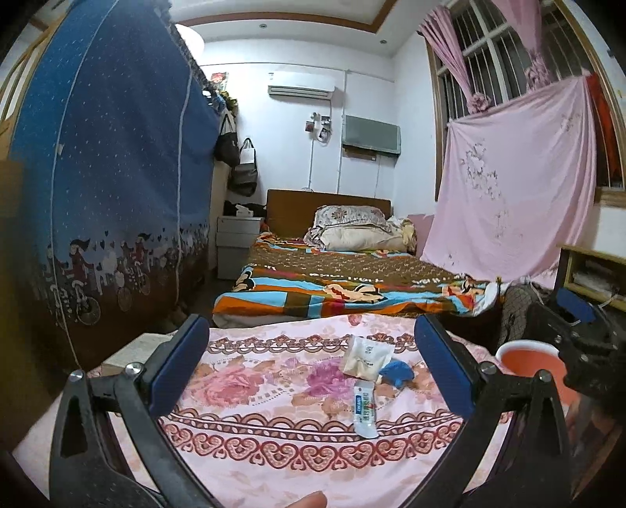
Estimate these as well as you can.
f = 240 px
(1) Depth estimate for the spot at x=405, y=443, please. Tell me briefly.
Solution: About 0.15m from the camera.
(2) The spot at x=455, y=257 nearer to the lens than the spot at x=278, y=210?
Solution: yes
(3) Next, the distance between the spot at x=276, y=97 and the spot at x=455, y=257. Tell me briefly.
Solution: About 2.53m.
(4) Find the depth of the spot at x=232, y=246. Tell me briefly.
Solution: About 2.16m from the camera.
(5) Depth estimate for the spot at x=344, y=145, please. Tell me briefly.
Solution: The spot at x=344, y=145 sits about 2.61m away.
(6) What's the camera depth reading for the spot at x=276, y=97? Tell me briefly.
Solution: Around 2.43m.
